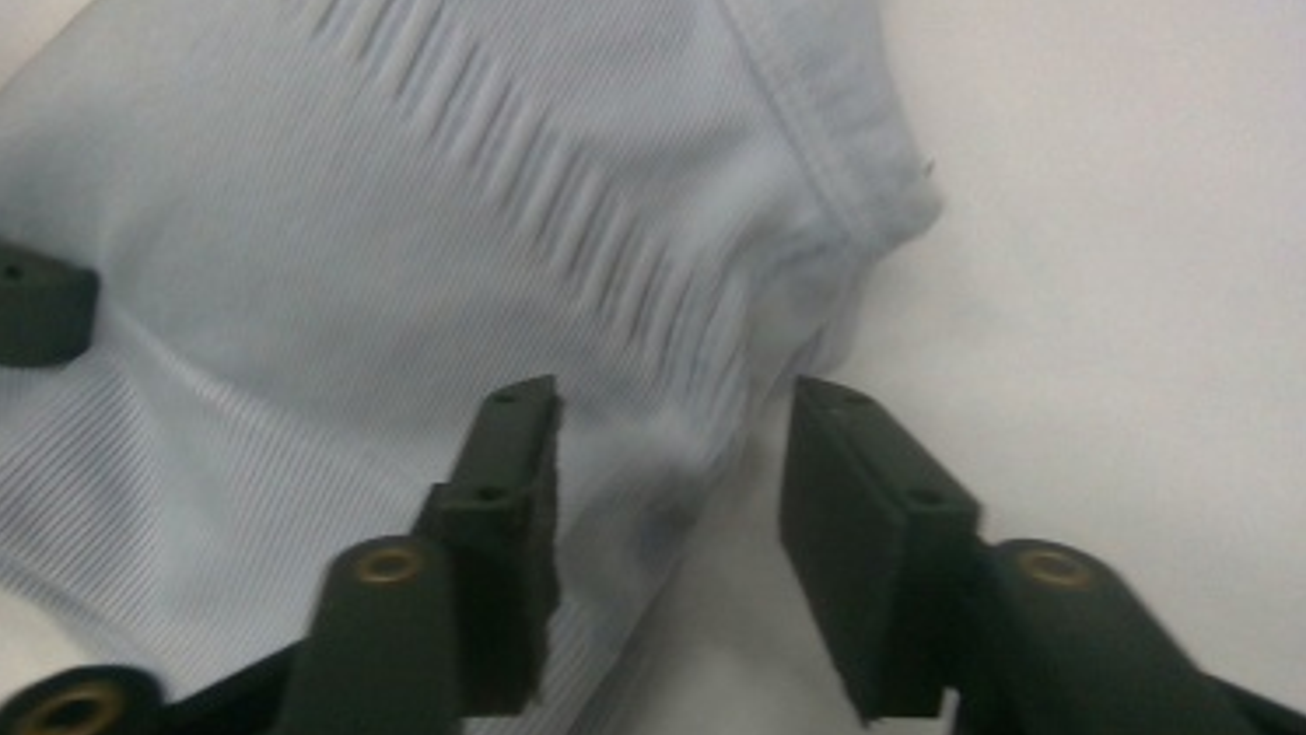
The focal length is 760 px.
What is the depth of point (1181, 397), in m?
0.15
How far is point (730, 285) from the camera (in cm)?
12.5
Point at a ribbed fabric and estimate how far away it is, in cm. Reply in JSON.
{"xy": [414, 194], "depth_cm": 12.9}
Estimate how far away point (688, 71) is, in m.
0.12
